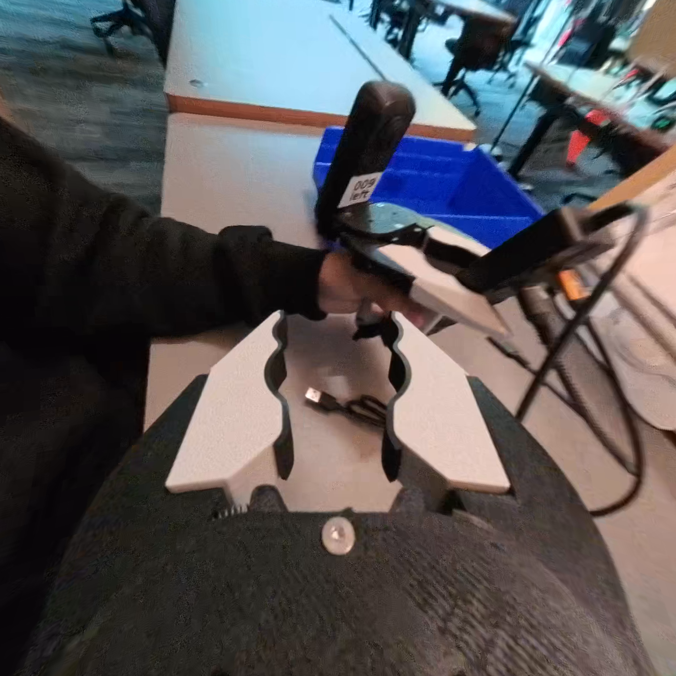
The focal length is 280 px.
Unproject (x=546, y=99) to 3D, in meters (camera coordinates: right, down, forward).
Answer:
(1.222, -1.398, 1.664)

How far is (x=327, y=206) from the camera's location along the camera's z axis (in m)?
0.24

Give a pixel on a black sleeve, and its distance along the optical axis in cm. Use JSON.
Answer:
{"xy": [146, 263], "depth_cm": 26.3}

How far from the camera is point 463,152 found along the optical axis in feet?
1.65

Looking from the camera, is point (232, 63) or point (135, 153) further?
point (135, 153)

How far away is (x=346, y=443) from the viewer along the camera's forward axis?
0.919ft

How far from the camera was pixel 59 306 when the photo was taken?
257 millimetres

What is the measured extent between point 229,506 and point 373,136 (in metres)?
0.22

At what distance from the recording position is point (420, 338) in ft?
0.36

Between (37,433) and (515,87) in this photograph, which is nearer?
(37,433)

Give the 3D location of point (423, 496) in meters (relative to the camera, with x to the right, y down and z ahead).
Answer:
(0.020, 0.037, 0.066)

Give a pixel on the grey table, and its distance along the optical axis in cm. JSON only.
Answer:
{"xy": [226, 175], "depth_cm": 48.6}

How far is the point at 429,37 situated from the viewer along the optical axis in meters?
4.05

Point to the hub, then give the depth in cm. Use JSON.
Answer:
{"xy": [530, 249], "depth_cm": 14.8}

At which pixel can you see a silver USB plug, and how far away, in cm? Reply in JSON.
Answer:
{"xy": [313, 395], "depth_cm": 28.8}

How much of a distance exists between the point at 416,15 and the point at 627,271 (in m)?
4.14

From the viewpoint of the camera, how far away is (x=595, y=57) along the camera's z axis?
115.13 inches

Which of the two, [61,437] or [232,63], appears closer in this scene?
[61,437]

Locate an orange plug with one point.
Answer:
[570, 285]

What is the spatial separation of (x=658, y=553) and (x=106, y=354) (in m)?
0.59

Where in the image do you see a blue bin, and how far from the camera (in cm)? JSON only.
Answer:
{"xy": [439, 183], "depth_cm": 53.5}

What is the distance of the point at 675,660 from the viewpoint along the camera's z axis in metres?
0.23

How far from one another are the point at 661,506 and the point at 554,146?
2838mm
